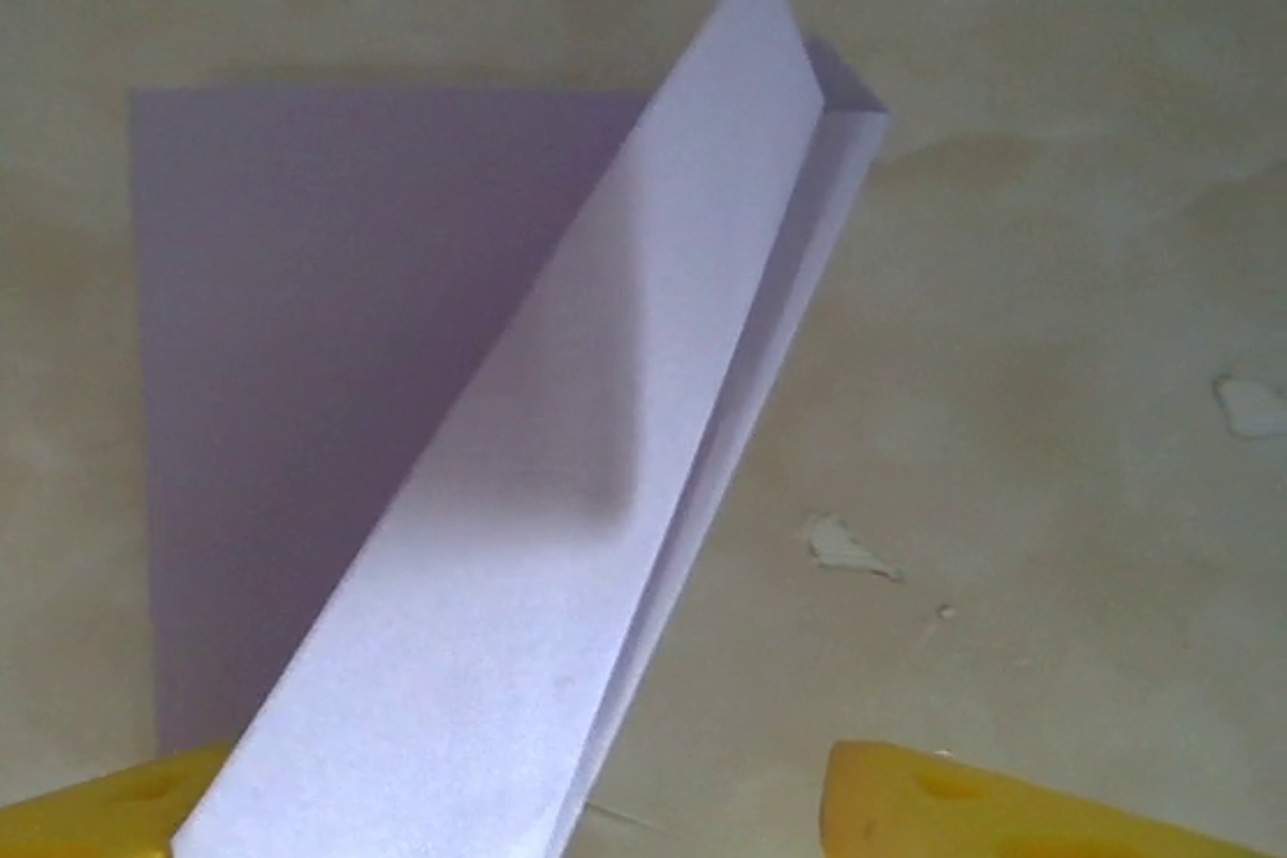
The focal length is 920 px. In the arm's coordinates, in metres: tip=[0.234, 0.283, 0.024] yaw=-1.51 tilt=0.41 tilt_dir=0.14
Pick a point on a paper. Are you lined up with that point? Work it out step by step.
Paper: at (469, 330)
Where the gripper would land: (554, 740)
Error right in the image ≈ -0.010 m
Error up in the image ≈ 0.048 m
Image right, in the arm's axes = (cos(yaw), sin(yaw)) = (cos(-1.51), sin(-1.51)) = (0.061, -0.998)
Image up, in the arm's axes = (-sin(yaw), cos(yaw)) = (0.998, 0.061)
Move = error right · image right + error up · image up = -0.010 · (0.061, -0.998) + 0.048 · (0.998, 0.061) = (0.047, 0.013) m
New position = tip + move = (0.234, 0.283) + (0.047, 0.013) = (0.281, 0.296) m
Distance to move = √(0.047² + 0.013²) = 0.049 m
Lined up (within 0.02 m)? 0.049 ≥ 0.02, so no
